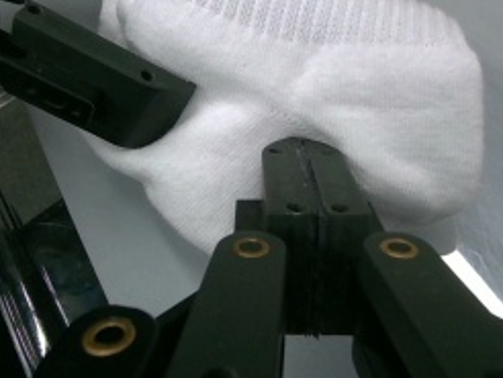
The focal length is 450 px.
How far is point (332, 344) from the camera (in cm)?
10.3
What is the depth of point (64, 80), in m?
0.096
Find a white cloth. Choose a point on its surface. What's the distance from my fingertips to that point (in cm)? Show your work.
Where the fingertips would meet: pixel (293, 172), depth ≈ 11.2 cm
White cloth: pixel (322, 60), depth ≈ 8.6 cm
Forward = object depth - fingertip depth = 8.6 - 11.2 = -2.6 cm
Right of the fingertips ≈ 0.3 cm
Down from the fingertips ≈ -2.3 cm
Straight-line distance = √(forward² + right² + down²) = √((-2.6)² + 0.3² + (-2.3)²) = 3.5 cm
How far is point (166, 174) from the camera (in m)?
0.098
